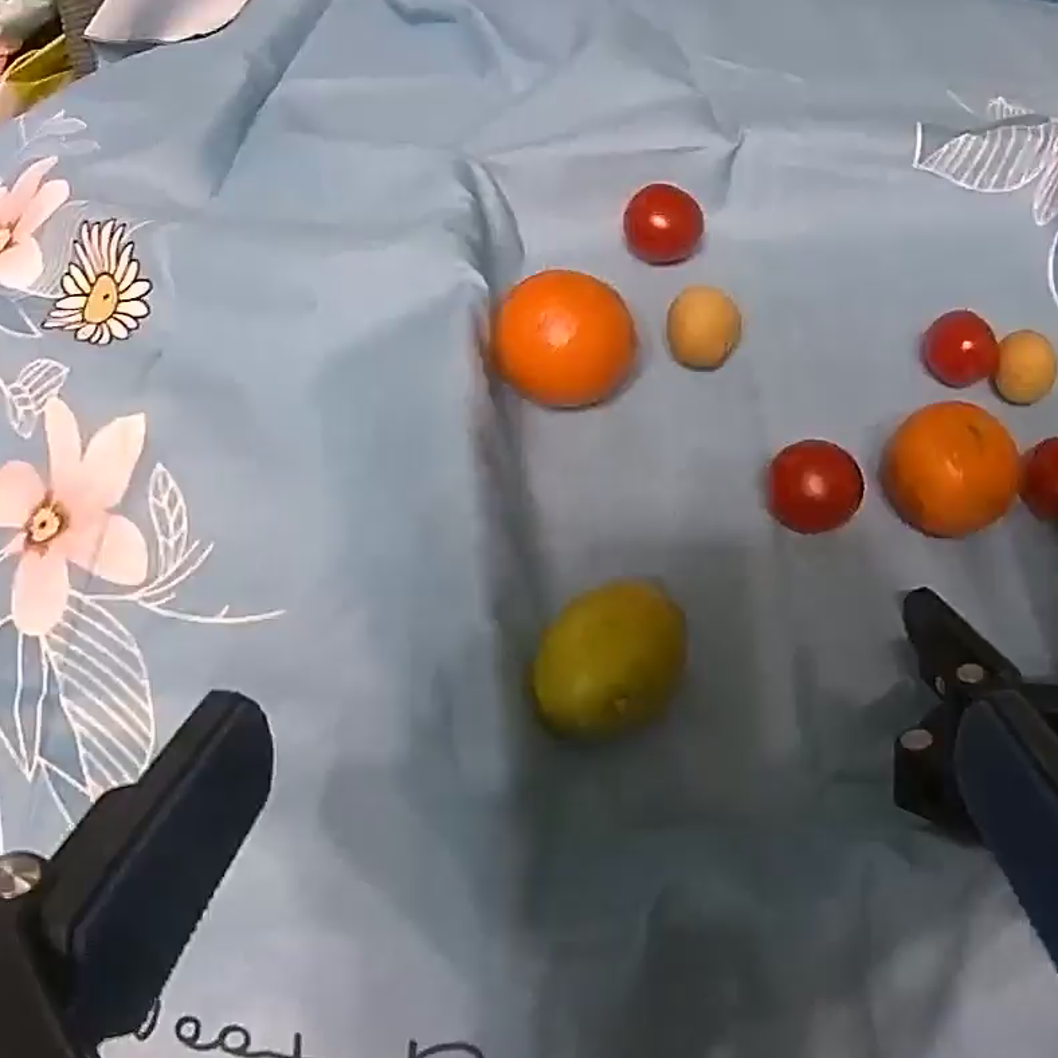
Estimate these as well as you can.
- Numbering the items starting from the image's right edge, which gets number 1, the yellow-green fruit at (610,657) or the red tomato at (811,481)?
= the red tomato
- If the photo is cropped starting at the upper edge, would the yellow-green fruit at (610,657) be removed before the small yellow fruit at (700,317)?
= no
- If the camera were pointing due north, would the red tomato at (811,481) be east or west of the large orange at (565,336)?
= east
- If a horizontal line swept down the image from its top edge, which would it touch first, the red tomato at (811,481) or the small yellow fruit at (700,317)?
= the small yellow fruit
